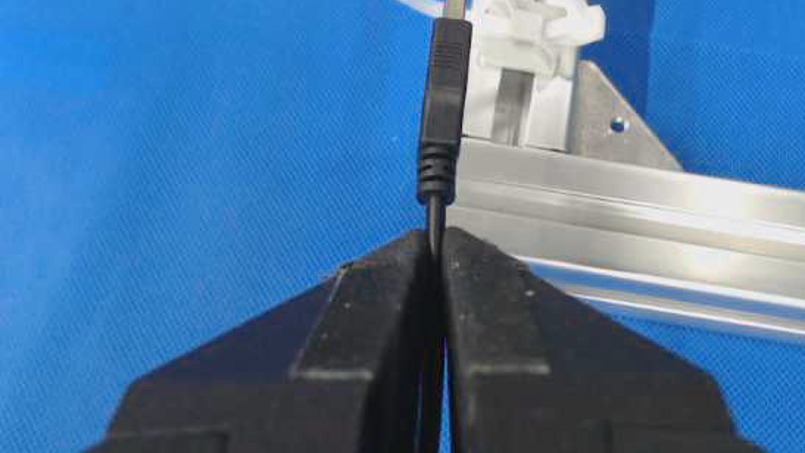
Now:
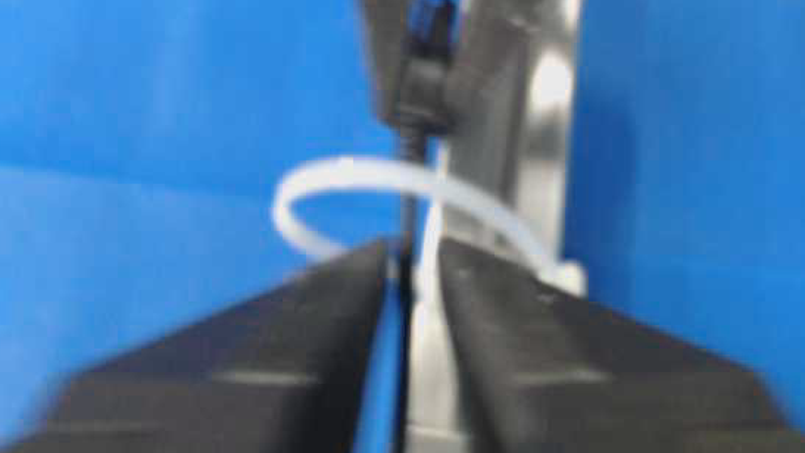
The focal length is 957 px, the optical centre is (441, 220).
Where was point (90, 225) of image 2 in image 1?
out of view
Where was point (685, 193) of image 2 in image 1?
out of view
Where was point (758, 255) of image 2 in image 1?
[761, 26]
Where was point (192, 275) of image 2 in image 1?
[277, 38]
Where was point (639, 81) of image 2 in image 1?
out of view
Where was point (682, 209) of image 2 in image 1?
out of view
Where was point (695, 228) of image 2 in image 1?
[707, 5]
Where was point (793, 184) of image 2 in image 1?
out of view
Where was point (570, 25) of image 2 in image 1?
out of view
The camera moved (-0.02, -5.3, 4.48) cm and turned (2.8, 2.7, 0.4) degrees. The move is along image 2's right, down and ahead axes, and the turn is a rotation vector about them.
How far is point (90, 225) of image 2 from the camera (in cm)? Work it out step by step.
Same point in image 1: out of view, so can't triangulate
Depth: about 24.1 cm
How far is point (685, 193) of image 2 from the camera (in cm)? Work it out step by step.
Same point in image 1: out of view, so can't triangulate
Depth: about 25.2 cm
